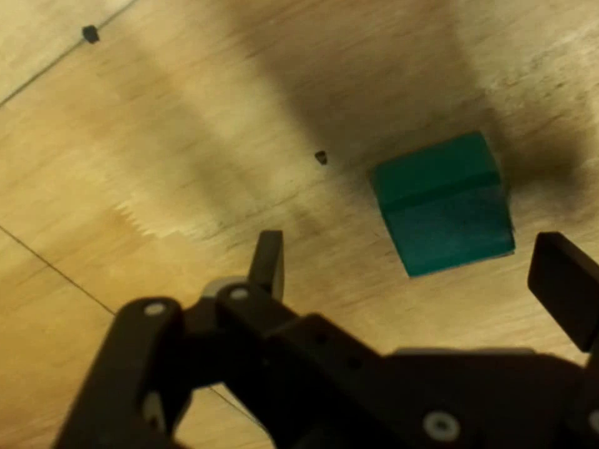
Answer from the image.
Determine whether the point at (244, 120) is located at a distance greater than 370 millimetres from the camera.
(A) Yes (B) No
B
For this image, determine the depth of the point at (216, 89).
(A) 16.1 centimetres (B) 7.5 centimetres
A
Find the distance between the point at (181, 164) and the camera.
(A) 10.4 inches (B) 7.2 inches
B
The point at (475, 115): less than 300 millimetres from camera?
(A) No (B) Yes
B
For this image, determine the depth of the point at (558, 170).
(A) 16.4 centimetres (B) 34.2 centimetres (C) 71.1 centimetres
A
